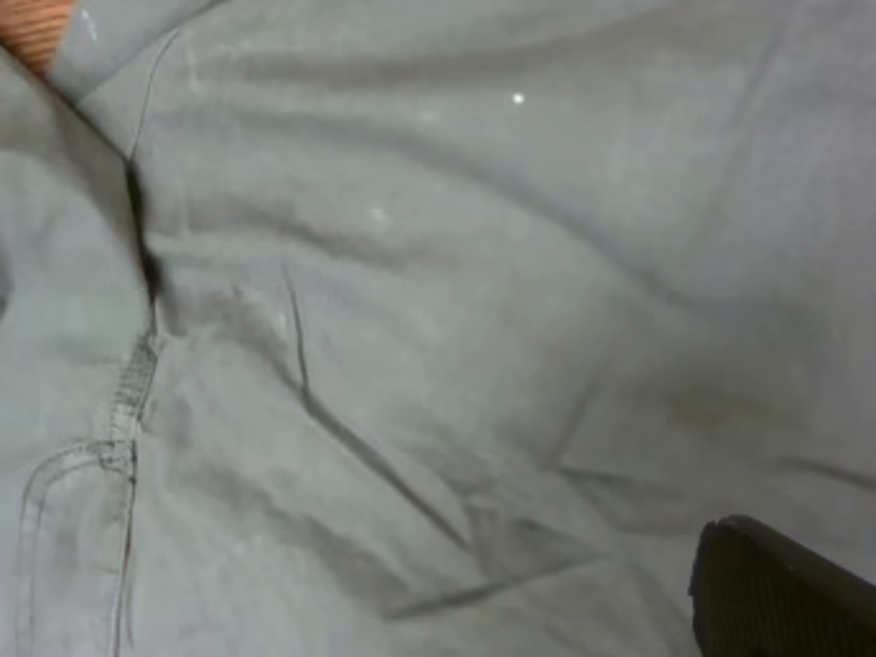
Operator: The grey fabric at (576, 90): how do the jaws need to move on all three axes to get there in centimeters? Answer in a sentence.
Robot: Using the gripper's own axes, the move from the fingertips to the grey fabric at (576, 90) is 7.3 cm to the right, 1.3 cm up and 17.9 cm forward.
